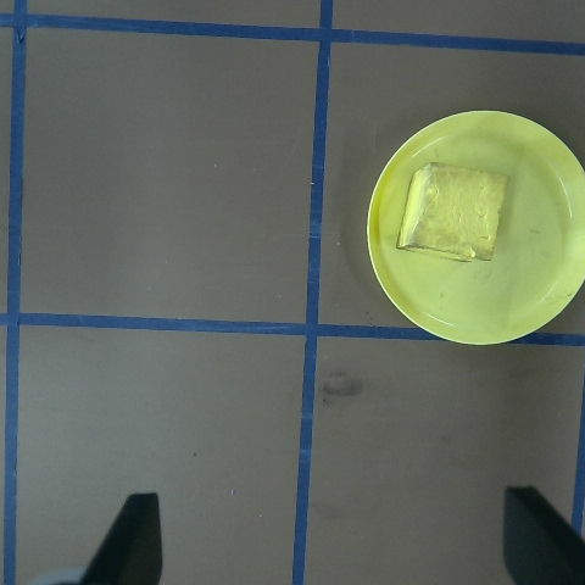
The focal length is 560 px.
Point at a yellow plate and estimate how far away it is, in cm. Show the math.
Pixel: (495, 301)
Opposite edges: (400, 309), (564, 145)
Apparent size = √((564 − 400)² + (309 − 145)²) = 232 px
True size ≈ 18.4 cm
Depth = focal length × true size / apparent size = 560 × 18.4 / 232 = 44.4 cm
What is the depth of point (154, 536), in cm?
13.8
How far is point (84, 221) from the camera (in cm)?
45.4
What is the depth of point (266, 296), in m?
0.46
